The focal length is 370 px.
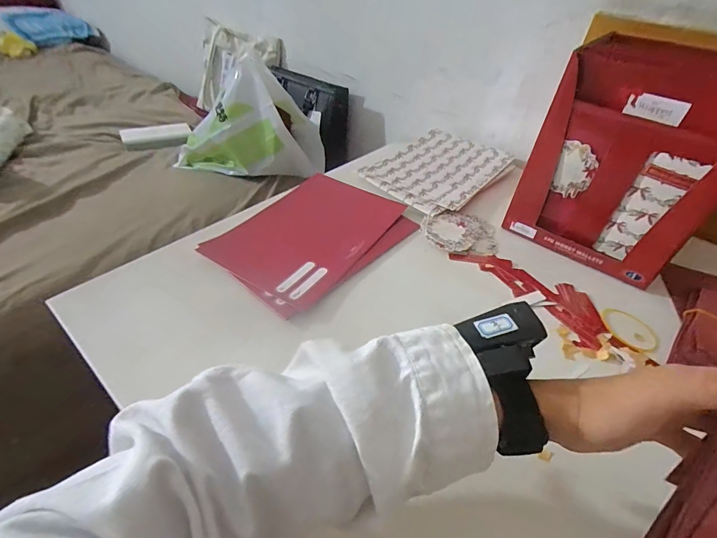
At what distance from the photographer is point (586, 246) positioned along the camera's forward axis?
50.5 cm

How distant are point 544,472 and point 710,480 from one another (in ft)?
0.400

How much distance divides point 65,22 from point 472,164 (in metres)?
1.928

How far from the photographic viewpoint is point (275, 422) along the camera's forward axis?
0.608 ft

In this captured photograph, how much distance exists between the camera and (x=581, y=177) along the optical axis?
0.462 meters

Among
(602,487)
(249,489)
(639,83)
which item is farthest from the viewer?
(639,83)

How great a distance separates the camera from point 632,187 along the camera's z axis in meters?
0.435

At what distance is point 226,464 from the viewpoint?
168 mm

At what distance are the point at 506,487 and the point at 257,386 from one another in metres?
0.252

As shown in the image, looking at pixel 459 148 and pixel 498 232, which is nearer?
pixel 498 232

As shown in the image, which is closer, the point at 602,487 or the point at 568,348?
the point at 602,487

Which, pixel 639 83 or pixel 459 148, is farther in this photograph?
pixel 459 148

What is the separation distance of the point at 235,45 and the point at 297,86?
0.322 meters

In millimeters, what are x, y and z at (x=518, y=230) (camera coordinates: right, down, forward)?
(240, -58, 547)

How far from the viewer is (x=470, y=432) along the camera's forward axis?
202 mm

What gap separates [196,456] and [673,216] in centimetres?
52.1

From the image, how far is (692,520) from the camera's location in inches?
8.59

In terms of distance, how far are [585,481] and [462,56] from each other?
2.298ft

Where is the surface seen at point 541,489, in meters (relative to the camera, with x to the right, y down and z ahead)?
(0.155, 0.186, 0.309)

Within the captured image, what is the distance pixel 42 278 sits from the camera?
0.579 metres

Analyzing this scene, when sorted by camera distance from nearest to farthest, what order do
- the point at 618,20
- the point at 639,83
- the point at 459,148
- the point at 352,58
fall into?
the point at 639,83, the point at 618,20, the point at 459,148, the point at 352,58

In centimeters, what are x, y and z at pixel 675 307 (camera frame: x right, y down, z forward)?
(40.0, 4.8, 46.1)

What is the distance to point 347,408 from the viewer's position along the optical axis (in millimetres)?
193
